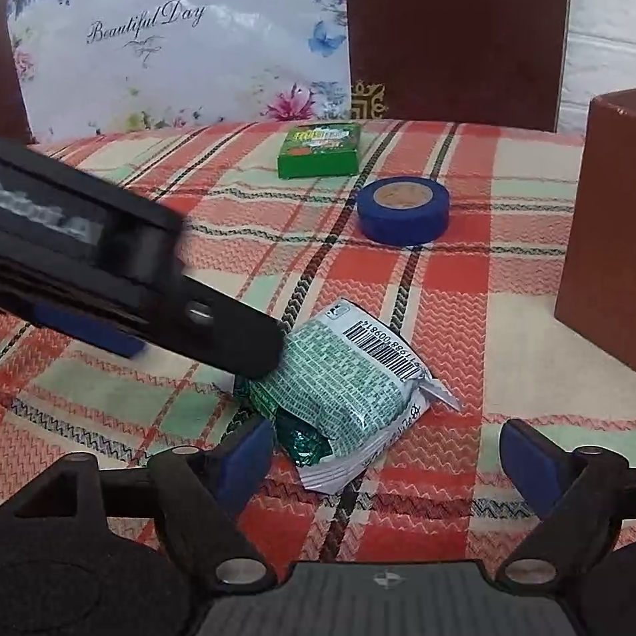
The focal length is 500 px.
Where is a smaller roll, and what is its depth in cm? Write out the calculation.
Position in the image: (401, 212)
Edge pixels: (357, 211), (449, 211)
Size in the image = 449 − 357 = 92 px
True size ≈ 5.0 cm
Depth = focal length × true size / size in the image = 500 × 5.0 / 92 = 27.2 cm
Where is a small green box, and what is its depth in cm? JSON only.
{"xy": [315, 149], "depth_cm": 33.0}
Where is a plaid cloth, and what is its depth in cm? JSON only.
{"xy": [1, 396], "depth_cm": 17.1}
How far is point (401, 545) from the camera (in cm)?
13.4
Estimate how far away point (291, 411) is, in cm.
15.9
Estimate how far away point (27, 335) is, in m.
0.21
